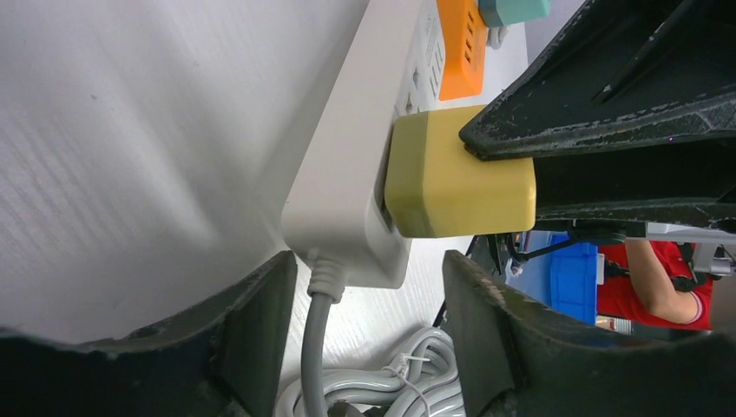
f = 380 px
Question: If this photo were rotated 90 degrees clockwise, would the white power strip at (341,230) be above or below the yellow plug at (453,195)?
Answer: Above

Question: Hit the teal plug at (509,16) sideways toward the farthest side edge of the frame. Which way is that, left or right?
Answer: Left

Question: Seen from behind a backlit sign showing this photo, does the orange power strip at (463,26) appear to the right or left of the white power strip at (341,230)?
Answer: Left

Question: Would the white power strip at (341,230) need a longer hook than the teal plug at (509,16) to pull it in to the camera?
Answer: No

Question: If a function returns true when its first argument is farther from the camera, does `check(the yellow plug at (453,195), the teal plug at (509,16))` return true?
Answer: No

